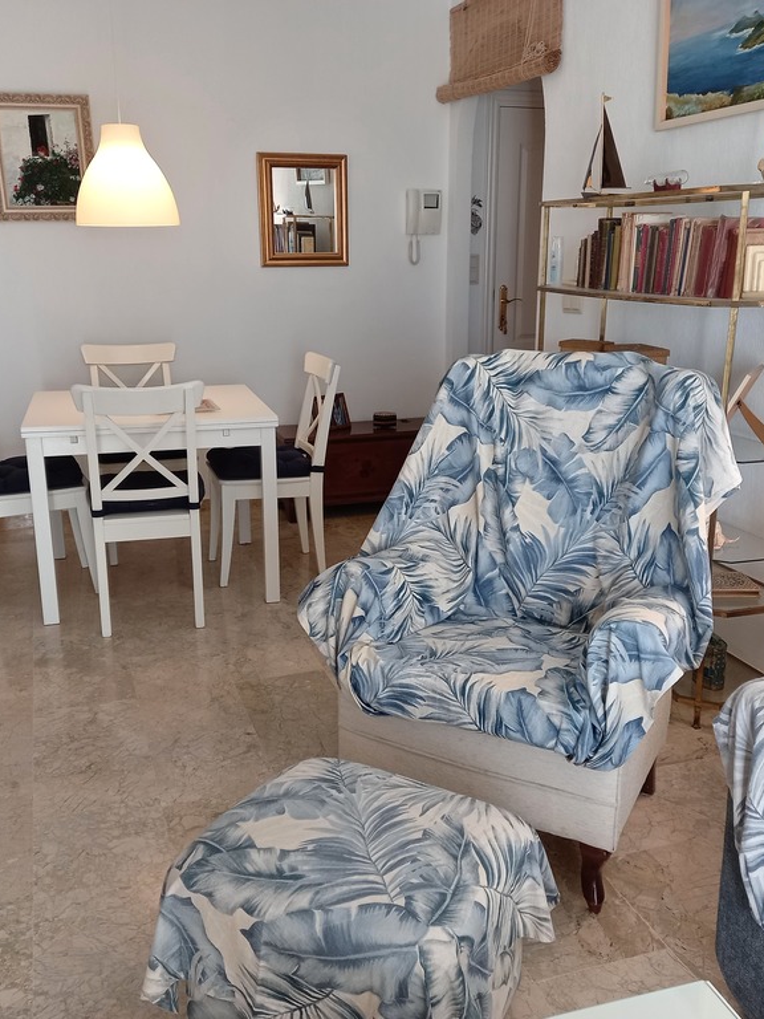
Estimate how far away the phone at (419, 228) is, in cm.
520.9
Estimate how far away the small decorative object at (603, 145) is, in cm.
329.7
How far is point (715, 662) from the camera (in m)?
2.826
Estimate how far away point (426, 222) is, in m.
5.179
